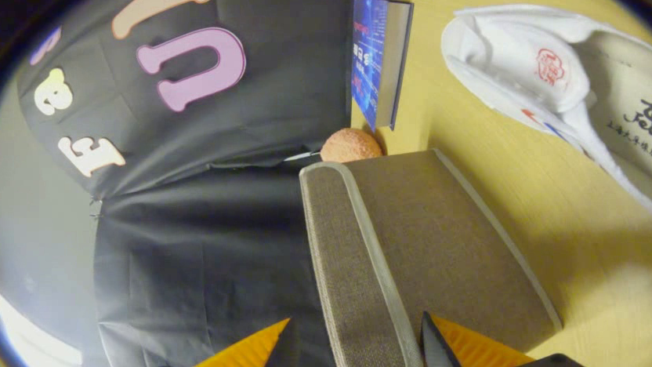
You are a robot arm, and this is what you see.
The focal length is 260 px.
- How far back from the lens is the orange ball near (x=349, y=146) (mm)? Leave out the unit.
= 528
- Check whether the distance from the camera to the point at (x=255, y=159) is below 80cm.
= no
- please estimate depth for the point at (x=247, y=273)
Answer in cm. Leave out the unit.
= 73.7
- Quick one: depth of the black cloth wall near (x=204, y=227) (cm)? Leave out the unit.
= 85.2
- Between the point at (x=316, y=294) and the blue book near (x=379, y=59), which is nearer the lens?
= blue book near (x=379, y=59)
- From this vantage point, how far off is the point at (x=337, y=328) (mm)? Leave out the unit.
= 132
